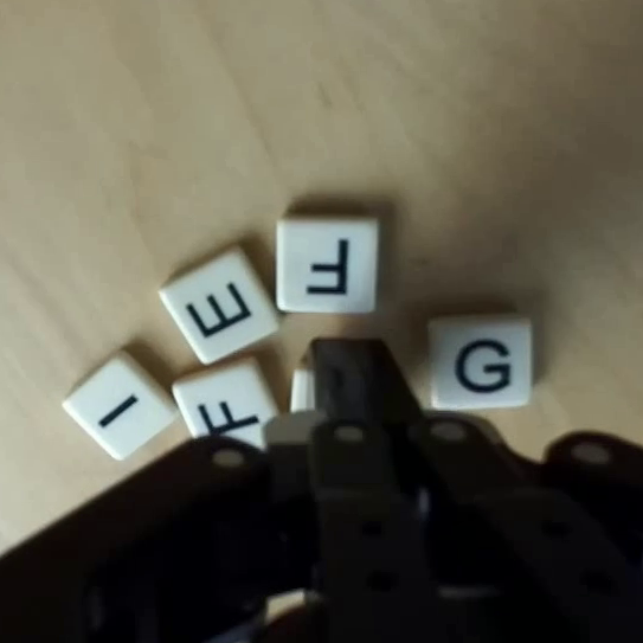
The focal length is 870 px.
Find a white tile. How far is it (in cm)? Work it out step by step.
Pixel: (216, 300)
Edges: (180, 330), (262, 285)
Apparent span = √((262 - 180)² + (330 - 285)²) = 94 px
Physical span ≈ 1.9 cm
Distance = focal length × physical span / apparent span = 870 × 1.9 / 94 = 17.6 cm
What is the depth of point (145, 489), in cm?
11.3
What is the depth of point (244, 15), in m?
0.154
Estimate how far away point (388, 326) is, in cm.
17.1
